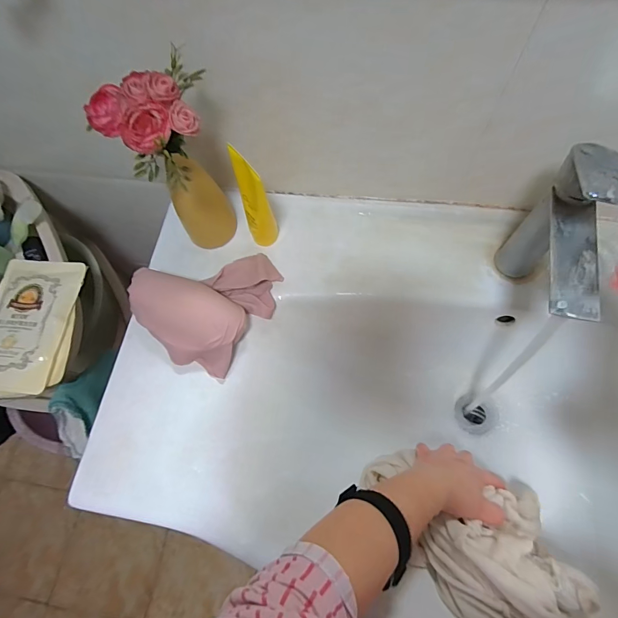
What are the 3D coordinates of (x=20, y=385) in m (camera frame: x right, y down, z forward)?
(-0.351, 0.093, 0.453)

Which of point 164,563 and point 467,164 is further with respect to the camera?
point 164,563

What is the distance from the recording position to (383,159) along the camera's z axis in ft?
1.480

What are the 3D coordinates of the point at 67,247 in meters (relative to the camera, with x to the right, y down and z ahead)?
(-0.384, -0.097, 0.593)

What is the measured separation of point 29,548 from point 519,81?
5.489 ft

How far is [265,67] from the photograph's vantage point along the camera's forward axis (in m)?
0.380

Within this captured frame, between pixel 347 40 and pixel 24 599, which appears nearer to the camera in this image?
pixel 347 40

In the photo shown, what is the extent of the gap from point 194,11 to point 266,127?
5.20 inches

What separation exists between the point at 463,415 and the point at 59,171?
2.629 ft

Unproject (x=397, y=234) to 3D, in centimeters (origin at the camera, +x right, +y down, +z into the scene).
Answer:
(12.0, -10.1, 50.7)

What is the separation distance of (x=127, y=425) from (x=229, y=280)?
21.9 cm

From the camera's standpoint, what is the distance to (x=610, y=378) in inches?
20.68

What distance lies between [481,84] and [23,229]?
629 millimetres

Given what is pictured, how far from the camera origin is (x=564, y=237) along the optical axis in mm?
348

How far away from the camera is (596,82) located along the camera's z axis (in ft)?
1.117

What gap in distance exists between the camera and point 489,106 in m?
0.376

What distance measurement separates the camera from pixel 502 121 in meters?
0.392

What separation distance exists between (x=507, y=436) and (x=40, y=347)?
65.7cm

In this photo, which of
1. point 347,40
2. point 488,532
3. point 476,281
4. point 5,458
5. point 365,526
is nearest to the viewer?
point 365,526

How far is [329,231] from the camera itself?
0.521 metres

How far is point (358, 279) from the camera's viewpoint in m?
0.499

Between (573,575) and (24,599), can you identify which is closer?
(573,575)

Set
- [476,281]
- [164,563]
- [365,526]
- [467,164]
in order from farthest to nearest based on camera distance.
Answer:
[164,563], [476,281], [467,164], [365,526]
